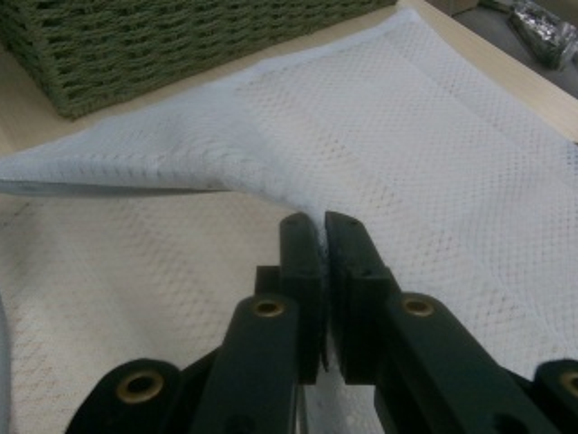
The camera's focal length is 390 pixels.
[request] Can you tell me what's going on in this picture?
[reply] A dark gripper is pinching a piece of white mesh fabric on a table, with a green woven item behind it.
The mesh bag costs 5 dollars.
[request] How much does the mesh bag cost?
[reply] The mesh bag costs 5 dollars.
[request] Work out how far point (x=454, y=85) is from the camera's viewpoint. Reply in plain English.
[reply] In camera coordinates, point (x=454, y=85) has a depth of 35.8 cm.
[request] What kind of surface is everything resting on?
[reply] A light wooden tabletop
[request] Please tell me the depth of the basket at (x=170, y=46) as seen from the camera. Reply in plain English.
[reply] The camera sees the basket at (x=170, y=46) at a depth of 27.4 cm.
[request] What distance is point (x=335, y=123) from the camera at? Reply in plain English.
[reply] In camera coordinates, point (x=335, y=123) has a depth of 30.2 cm.
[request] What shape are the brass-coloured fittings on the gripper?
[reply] Round, like rings
